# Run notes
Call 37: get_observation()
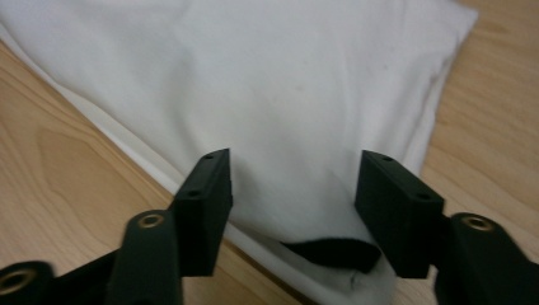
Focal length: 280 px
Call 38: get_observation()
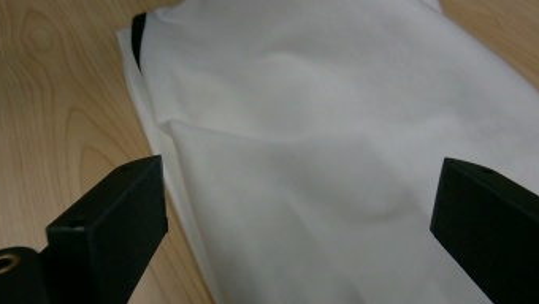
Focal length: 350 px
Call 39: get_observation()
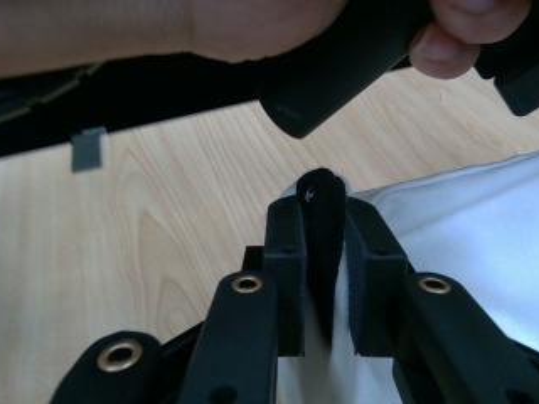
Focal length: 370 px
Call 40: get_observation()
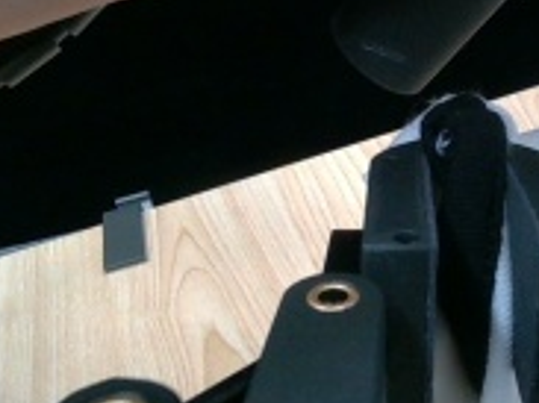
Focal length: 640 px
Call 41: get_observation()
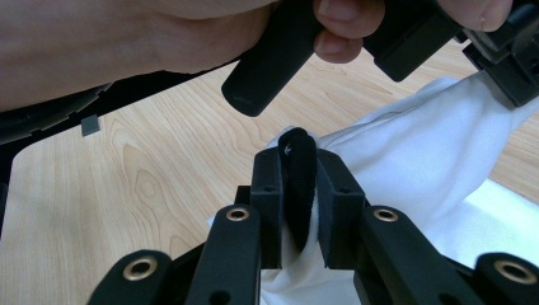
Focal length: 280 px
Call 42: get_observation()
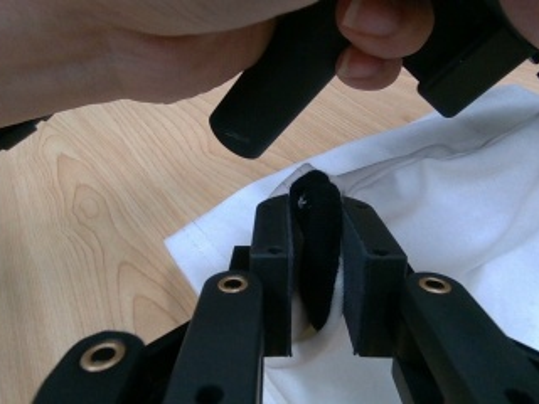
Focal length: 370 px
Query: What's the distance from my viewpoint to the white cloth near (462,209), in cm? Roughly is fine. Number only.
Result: 15
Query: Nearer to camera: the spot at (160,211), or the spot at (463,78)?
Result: spot at (463,78)
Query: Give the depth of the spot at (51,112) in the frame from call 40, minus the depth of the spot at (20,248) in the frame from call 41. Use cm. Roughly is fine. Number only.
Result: 86
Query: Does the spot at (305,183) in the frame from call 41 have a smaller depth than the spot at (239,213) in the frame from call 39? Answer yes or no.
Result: yes
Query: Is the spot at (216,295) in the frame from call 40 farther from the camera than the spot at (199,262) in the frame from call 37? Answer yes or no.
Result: yes
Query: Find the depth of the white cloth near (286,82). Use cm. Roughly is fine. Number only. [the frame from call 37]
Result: 13
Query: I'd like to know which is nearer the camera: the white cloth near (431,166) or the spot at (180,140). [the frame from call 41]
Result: white cloth near (431,166)
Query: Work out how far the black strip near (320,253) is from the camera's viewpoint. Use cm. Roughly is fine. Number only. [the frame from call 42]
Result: 11
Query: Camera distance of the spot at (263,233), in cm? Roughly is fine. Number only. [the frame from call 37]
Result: 9
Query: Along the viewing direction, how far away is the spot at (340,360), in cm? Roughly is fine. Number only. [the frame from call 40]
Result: 8
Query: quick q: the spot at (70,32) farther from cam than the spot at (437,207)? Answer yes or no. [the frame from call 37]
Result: yes
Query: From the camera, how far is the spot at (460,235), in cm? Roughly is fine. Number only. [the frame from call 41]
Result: 18
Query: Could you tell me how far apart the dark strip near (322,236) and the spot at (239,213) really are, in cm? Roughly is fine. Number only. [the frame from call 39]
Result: 16
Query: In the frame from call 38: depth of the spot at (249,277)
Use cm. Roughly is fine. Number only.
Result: 14
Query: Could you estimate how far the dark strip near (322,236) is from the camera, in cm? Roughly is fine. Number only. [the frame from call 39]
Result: 9
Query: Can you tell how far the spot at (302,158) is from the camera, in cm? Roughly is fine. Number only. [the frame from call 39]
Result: 29
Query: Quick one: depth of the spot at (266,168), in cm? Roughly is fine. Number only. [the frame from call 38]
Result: 16
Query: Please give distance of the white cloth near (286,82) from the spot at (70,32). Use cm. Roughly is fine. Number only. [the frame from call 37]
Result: 12
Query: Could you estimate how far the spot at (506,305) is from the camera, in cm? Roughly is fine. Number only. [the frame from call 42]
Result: 16
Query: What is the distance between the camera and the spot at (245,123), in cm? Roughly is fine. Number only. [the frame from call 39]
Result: 32
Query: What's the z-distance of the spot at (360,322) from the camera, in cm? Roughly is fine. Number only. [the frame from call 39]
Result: 8
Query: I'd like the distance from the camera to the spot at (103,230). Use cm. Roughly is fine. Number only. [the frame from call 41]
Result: 23
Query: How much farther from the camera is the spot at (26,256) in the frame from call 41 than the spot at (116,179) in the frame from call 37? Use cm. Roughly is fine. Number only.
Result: 10
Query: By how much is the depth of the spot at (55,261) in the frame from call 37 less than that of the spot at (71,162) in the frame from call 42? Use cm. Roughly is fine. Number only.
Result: 20
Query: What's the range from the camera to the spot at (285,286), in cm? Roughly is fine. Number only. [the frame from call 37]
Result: 10
